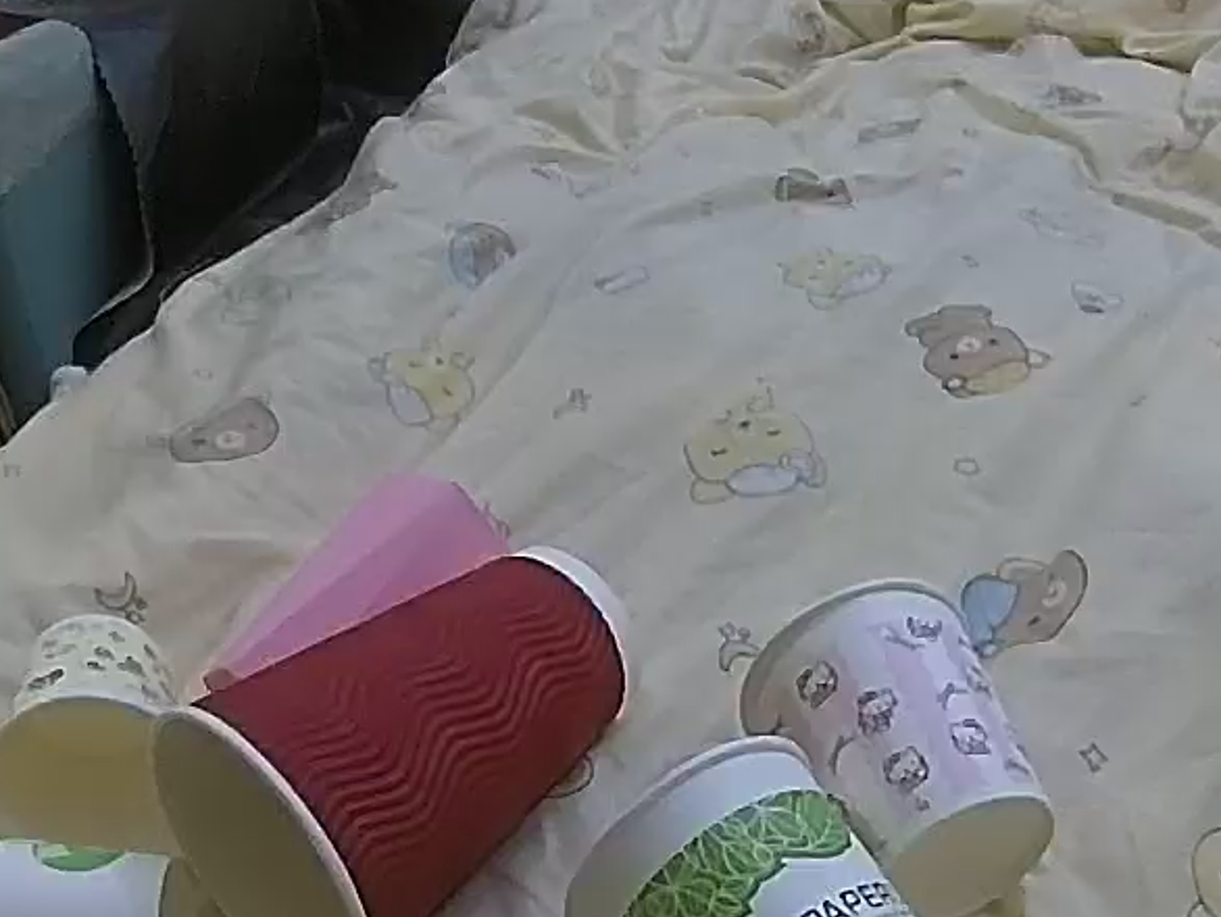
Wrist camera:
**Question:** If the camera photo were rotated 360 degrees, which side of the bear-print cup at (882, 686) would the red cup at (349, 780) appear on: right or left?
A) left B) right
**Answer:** A)

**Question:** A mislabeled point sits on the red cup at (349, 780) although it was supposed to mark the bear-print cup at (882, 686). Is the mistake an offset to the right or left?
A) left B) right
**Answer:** A)

